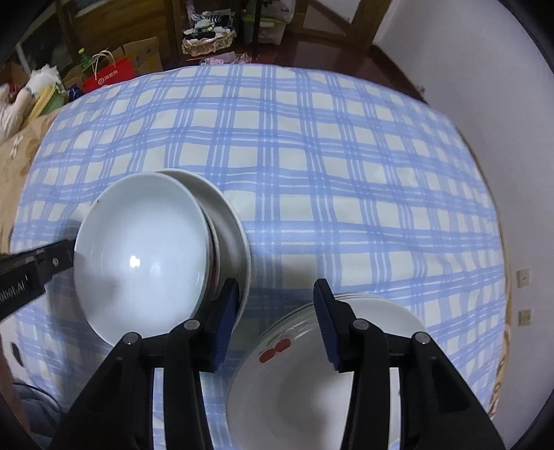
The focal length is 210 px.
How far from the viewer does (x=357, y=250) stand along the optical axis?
0.599ft

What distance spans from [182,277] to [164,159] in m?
0.13

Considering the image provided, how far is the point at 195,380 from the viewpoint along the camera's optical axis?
50 mm

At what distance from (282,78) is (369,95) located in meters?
0.14

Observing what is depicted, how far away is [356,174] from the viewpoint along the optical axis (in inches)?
8.72

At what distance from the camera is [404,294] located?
6.91 inches

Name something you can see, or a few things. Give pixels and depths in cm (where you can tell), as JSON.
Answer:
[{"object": "red paper bag", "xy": [109, 74]}, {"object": "white bowl", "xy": [142, 256], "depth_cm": 13.5}]

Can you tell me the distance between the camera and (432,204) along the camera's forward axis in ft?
0.72

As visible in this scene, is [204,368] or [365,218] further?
[365,218]

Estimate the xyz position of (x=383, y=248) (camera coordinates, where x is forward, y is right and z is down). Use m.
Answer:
(0.185, 0.102, 0.018)

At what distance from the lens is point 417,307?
0.569 ft

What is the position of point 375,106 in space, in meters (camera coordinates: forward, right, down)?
(0.265, 0.153, -0.192)

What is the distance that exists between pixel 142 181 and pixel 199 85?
0.683ft

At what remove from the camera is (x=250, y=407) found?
12.3cm

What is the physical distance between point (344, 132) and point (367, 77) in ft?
4.72

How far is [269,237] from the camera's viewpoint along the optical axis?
18.0 centimetres

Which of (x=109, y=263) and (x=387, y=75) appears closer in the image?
(x=109, y=263)

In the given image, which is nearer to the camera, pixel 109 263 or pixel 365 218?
pixel 109 263
